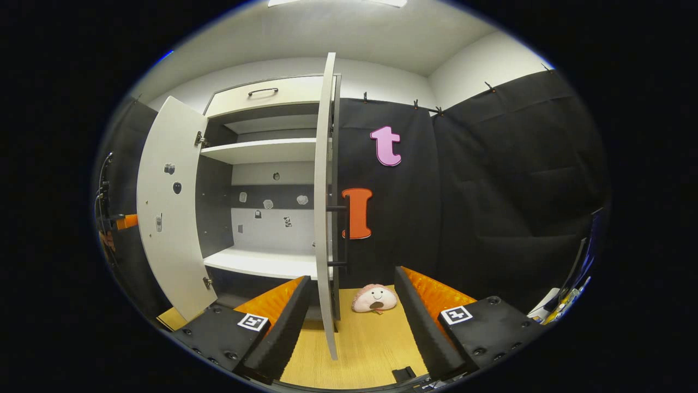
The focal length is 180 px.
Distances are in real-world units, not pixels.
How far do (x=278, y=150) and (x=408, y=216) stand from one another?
409mm

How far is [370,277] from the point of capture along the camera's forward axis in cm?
49.5

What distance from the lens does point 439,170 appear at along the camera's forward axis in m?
0.518

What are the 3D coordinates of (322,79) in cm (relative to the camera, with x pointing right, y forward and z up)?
(-5.0, 24.6, 25.2)

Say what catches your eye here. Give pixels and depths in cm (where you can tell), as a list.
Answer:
- small pink plush toy [376, 298]: 34.1 cm
- wooden floor [371, 344]

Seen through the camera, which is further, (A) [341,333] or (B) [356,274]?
(B) [356,274]

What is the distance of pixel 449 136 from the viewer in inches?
18.55

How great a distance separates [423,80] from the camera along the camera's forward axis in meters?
1.004

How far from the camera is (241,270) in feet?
0.756

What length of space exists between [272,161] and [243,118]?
13.1 centimetres

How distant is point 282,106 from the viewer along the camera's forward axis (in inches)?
9.52

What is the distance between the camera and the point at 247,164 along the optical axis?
0.362 meters

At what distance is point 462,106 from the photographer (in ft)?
1.334

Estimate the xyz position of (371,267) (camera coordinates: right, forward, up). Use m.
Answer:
(0.066, 0.496, -0.229)

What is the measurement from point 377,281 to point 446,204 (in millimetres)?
354

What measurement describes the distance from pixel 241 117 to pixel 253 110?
0.148 ft

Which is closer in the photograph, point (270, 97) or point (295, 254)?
point (270, 97)

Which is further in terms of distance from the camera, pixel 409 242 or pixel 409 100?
pixel 409 100
